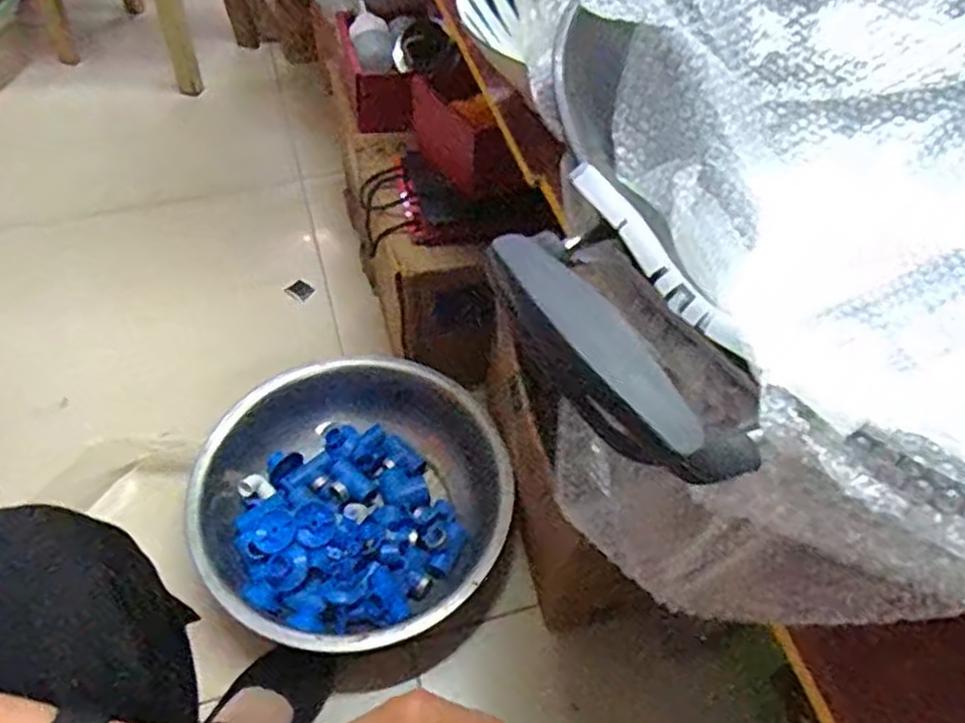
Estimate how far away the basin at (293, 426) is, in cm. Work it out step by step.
Opposite edges: (184, 510), (513, 510)
Physical size ≈ 36.9 cm
Apparent size = 513 − 184 = 329 px
Focal length ≈ 740 px
Depth = focal length × physical size / apparent size = 740 × 36.9 / 329 = 83.0 cm
